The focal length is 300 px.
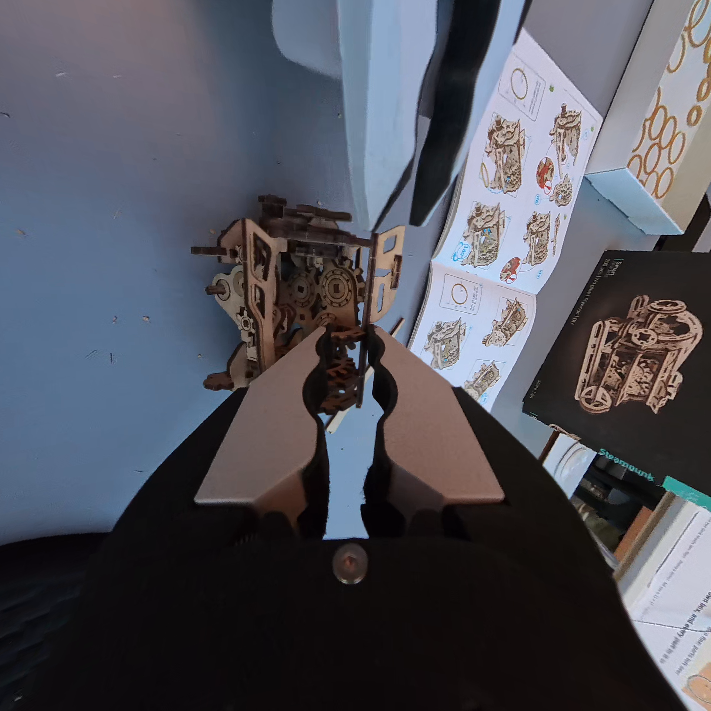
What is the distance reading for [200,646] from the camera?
0.136 feet

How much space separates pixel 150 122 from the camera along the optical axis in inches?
5.12

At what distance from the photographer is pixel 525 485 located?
66 millimetres

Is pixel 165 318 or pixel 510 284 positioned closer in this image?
pixel 165 318

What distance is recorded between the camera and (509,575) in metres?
0.049

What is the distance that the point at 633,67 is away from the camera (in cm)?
24.3

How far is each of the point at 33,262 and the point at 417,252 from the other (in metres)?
0.207

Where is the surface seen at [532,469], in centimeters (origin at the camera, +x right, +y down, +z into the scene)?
(4.2, 2.7, 7.0)

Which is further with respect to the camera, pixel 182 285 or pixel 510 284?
pixel 510 284

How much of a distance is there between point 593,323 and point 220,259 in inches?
14.24

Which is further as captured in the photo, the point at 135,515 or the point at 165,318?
the point at 165,318

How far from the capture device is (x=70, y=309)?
0.138 metres

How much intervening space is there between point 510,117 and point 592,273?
21.0cm

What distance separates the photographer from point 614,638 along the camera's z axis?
0.148 feet

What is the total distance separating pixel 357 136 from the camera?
0.289 ft

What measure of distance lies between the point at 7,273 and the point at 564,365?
0.427 m

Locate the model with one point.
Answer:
(292, 285)

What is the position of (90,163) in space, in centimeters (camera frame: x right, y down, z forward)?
(-11.2, -8.1, 12.6)
